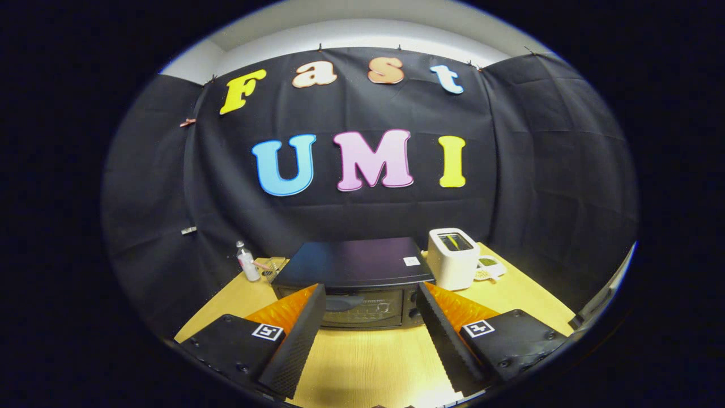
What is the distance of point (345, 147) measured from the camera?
79.2cm

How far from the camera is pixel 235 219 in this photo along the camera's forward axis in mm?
753

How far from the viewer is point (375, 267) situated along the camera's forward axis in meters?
0.362

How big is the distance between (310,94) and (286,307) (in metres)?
0.979

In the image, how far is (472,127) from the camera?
0.828 meters

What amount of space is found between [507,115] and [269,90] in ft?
4.540

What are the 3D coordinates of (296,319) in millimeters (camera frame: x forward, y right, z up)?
(87, -43, -74)

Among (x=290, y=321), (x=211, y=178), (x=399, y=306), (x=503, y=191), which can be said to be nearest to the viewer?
(x=290, y=321)

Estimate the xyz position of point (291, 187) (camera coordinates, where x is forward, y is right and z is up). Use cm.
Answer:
(80.0, -35.5, 12.7)

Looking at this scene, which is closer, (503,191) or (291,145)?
(291,145)

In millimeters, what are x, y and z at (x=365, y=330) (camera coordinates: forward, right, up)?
(356, -7, -323)

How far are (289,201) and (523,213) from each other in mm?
1303

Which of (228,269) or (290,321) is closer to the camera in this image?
(290,321)

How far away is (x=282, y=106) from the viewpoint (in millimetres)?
698

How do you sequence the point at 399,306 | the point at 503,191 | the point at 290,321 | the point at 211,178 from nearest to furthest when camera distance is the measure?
the point at 290,321 → the point at 399,306 → the point at 211,178 → the point at 503,191

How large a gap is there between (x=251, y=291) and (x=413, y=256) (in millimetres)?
561

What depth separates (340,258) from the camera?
1.342ft

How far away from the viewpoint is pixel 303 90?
691mm

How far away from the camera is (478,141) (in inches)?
33.46

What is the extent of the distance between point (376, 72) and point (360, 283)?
3.531 feet

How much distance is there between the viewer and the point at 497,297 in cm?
38.8

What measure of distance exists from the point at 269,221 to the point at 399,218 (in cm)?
62.7

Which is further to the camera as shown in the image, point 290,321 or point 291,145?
point 291,145
